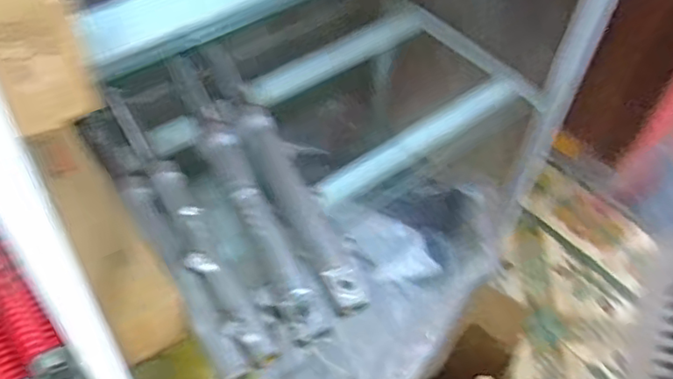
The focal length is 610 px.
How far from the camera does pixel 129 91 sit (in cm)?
86.9

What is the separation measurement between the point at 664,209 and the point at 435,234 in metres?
0.654

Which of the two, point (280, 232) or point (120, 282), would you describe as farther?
point (280, 232)

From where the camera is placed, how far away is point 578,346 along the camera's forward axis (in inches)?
46.13

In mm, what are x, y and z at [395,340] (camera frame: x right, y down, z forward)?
(100, 254, 1028)

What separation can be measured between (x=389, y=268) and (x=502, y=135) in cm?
29.7

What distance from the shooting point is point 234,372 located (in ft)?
1.995

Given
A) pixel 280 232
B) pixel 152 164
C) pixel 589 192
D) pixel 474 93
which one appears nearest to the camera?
pixel 280 232

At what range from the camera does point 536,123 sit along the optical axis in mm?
982

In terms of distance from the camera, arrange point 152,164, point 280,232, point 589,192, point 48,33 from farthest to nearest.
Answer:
point 589,192 > point 152,164 > point 280,232 > point 48,33

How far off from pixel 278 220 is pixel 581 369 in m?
0.752

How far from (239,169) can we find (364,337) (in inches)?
15.08

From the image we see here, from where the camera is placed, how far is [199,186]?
768 mm

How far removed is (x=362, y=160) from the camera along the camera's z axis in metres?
1.020

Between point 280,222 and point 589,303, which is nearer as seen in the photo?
point 280,222

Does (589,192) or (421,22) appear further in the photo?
(589,192)

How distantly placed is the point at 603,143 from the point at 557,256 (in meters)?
0.284

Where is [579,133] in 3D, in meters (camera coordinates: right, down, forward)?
(0.558, -0.128, 1.402)

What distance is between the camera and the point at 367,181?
1.025 m

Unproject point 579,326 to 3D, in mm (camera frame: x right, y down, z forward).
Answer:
(498, 281, 1251)

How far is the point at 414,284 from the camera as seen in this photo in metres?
1.064

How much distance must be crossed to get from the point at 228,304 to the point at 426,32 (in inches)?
24.06

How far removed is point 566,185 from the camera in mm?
1411
